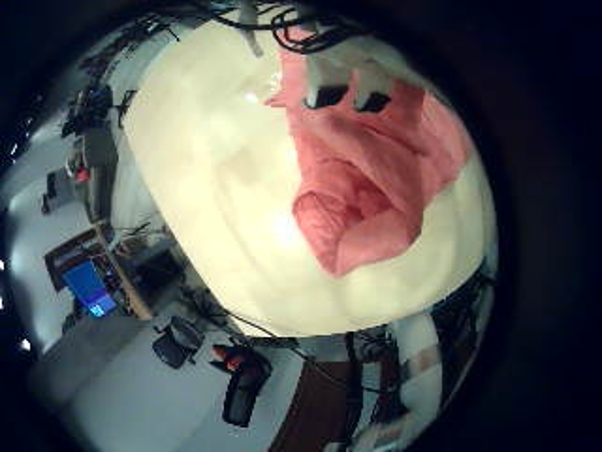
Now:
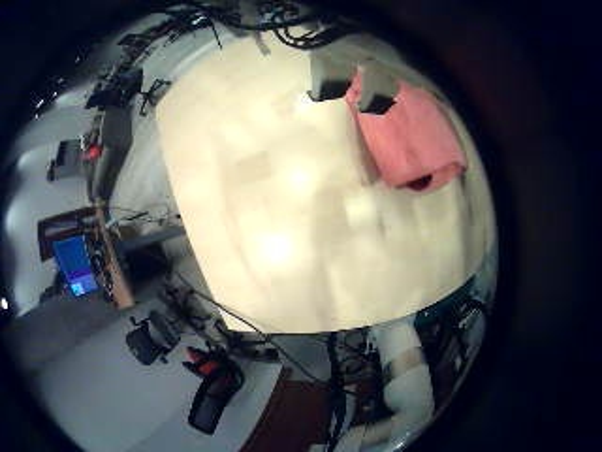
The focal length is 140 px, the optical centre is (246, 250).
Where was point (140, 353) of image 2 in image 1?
[168, 358]
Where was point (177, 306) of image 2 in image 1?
[196, 306]
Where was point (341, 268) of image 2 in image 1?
[353, 271]
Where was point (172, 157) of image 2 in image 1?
[150, 173]
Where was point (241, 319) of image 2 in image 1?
[254, 324]
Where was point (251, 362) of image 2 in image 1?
[276, 349]
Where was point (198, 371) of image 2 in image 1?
[226, 369]
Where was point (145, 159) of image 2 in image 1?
[134, 170]
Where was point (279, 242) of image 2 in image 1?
[280, 250]
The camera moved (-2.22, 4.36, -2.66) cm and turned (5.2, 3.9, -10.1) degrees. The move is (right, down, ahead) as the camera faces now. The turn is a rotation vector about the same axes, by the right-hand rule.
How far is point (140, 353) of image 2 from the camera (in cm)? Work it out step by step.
Match in image 1: (168, 358)
Lens distortion: too large to triangulate
Depth ≈ 108.6 cm
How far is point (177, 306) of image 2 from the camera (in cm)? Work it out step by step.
Match in image 1: (196, 306)
Lens distortion: too large to triangulate
Depth ≈ 180.6 cm
